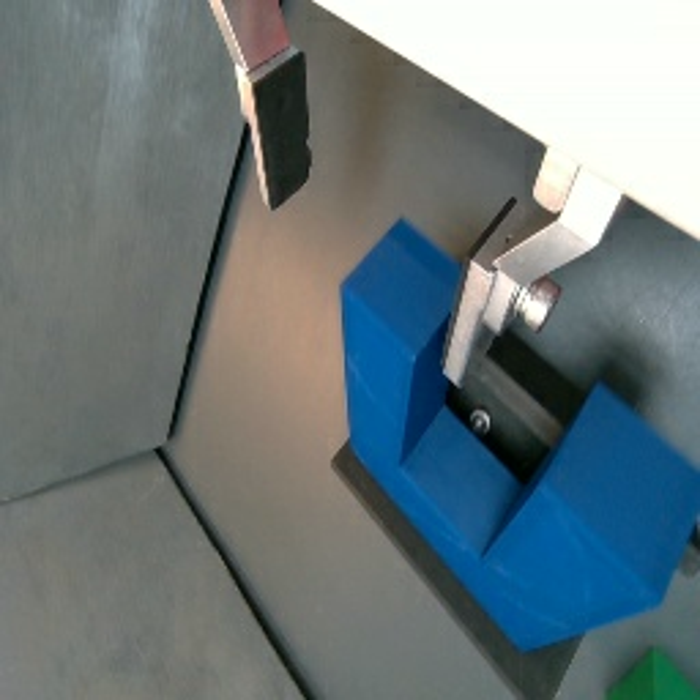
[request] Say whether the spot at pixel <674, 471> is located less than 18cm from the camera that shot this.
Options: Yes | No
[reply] Yes
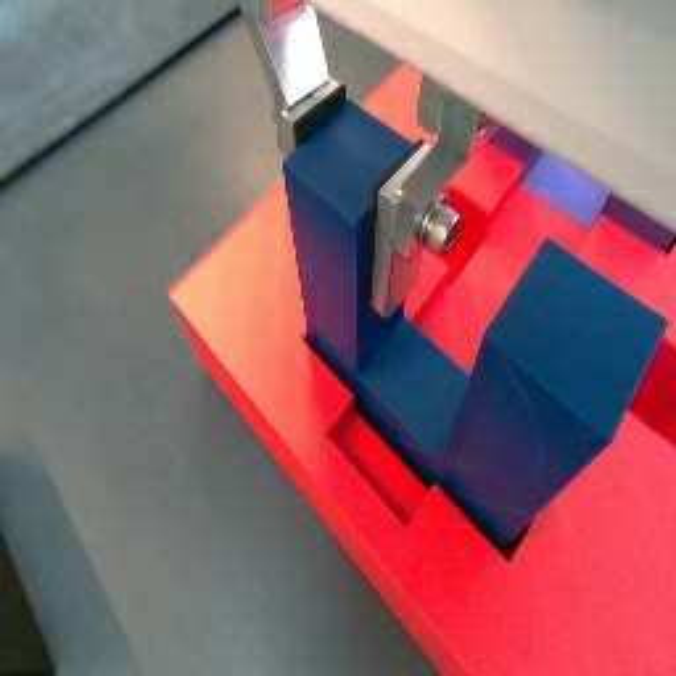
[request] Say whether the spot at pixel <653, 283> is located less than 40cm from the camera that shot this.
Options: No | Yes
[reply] Yes
